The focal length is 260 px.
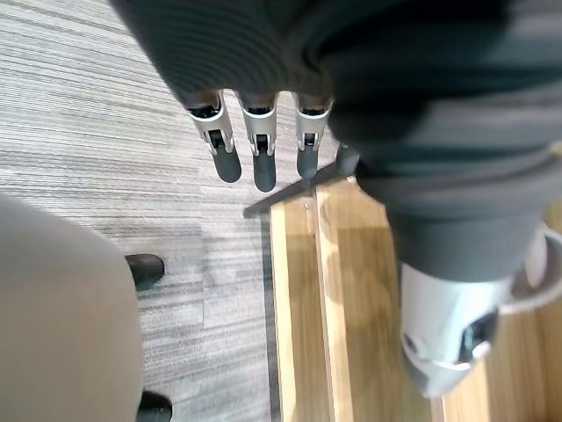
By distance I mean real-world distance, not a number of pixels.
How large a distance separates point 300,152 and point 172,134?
18.46 inches

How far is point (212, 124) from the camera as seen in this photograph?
0.388 feet

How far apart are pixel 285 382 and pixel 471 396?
0.361 meters

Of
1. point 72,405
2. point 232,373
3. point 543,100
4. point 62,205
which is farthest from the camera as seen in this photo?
point 232,373

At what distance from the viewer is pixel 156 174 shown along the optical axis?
1.706ft

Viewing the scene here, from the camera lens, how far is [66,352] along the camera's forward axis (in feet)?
0.439

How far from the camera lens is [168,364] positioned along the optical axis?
1.621 ft

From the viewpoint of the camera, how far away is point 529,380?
0.265m

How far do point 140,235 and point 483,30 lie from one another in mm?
553

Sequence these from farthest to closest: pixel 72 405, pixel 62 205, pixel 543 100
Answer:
pixel 62 205 → pixel 72 405 → pixel 543 100

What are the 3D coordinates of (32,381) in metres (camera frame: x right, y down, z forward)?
(-0.110, 0.070, 0.112)

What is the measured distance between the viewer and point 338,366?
34.4 cm

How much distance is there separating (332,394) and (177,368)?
1.031 feet

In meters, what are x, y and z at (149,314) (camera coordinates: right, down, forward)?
(-0.255, 0.176, 0.488)

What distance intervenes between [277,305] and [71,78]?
1.846 ft

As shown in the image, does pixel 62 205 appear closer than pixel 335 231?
No

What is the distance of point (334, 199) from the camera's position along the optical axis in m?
0.368

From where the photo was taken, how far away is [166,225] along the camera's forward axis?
518 millimetres

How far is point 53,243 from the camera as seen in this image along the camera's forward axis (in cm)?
14.9

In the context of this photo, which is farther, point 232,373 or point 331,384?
point 232,373

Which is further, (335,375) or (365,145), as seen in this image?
(335,375)

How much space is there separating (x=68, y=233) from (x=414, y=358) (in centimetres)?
20.4

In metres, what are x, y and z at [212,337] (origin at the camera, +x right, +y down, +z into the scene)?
(-0.151, 0.239, 0.536)
